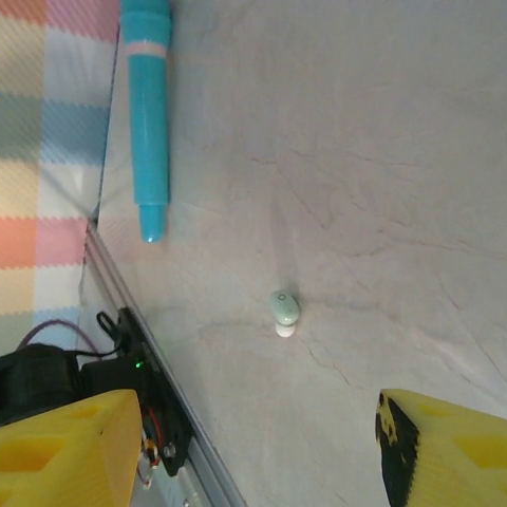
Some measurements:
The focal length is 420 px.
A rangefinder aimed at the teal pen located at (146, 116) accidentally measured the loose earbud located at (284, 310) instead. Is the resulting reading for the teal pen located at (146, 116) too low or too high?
Too low.
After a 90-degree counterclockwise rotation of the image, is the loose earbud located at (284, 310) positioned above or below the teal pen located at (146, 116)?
Above.
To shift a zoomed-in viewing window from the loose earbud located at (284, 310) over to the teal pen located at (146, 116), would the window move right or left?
Left.
